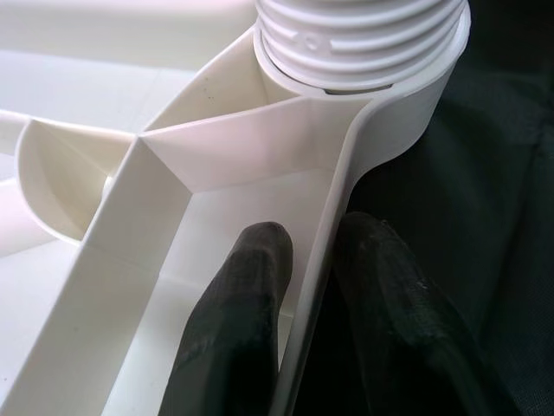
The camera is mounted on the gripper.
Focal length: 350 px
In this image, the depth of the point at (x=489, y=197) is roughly 11.6cm.
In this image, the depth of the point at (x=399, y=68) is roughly 9.0cm.
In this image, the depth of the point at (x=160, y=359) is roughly 11.6cm.
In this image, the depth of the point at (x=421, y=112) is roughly 10.5cm.
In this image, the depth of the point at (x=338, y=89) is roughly 9.6cm.
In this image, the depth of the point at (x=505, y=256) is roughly 10.7cm.
